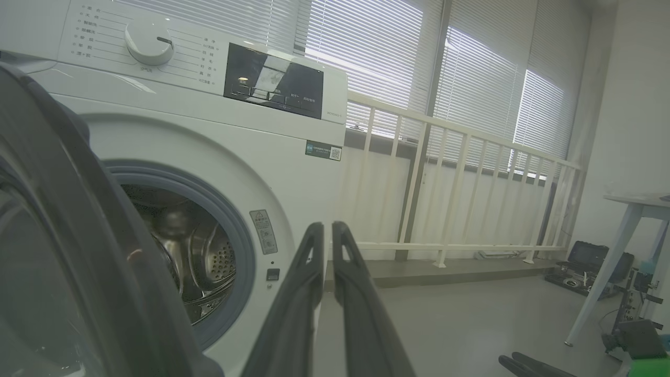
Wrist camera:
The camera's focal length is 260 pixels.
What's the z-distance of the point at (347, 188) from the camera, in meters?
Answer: 1.39 m
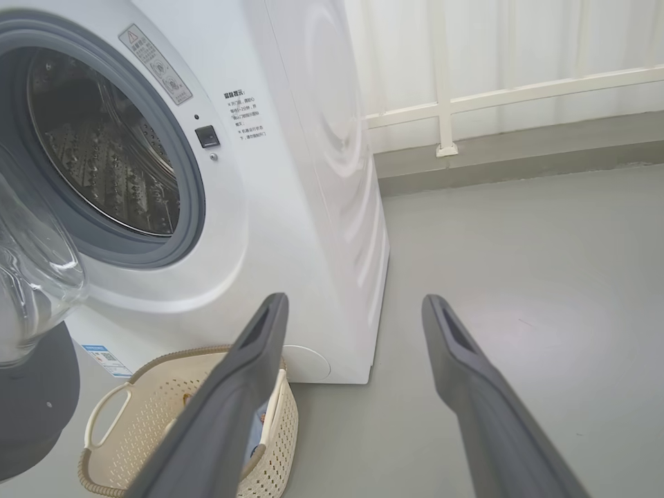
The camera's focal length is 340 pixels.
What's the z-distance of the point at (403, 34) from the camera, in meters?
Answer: 0.99 m
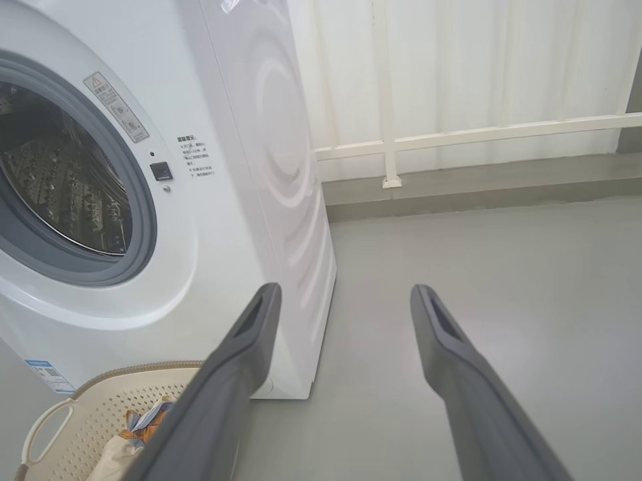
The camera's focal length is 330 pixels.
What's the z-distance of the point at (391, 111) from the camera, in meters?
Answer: 1.07 m
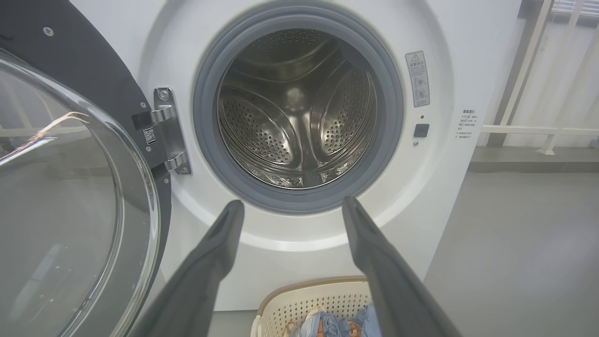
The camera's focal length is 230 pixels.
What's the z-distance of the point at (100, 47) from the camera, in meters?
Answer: 0.22 m
